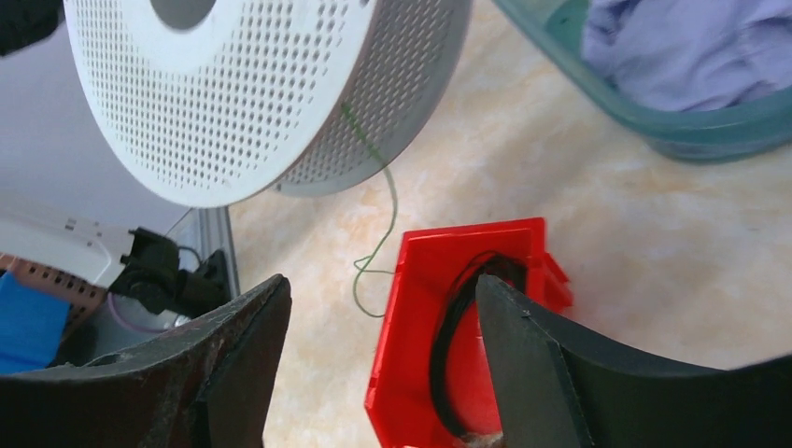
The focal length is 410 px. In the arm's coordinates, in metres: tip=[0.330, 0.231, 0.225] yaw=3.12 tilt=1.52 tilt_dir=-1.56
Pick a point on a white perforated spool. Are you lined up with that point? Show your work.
White perforated spool: pixel (216, 97)
Spot straight below the gripper: (545, 402)
Gap right in the image: about -0.037 m
Gap up in the image: about 0.061 m
Image right, in the arm's axes = (cos(yaw), sin(yaw)) = (cos(3.12), sin(3.12)) = (-1.000, 0.022)
Image up, in the arm's axes = (-sin(yaw), cos(yaw)) = (-0.022, -1.000)
Move = gap right * image right + gap up * image up = -0.037 * (-1.000, 0.022) + 0.061 * (-0.022, -1.000) = (0.036, -0.062) m
New position = tip + move = (0.330, 0.231) + (0.036, -0.062) = (0.366, 0.169) m
Length of the move = sqrt(0.036^2 + (-0.062)^2) = 0.072 m
Lined up (within 0.02 m)? 0.072 >= 0.02, so no
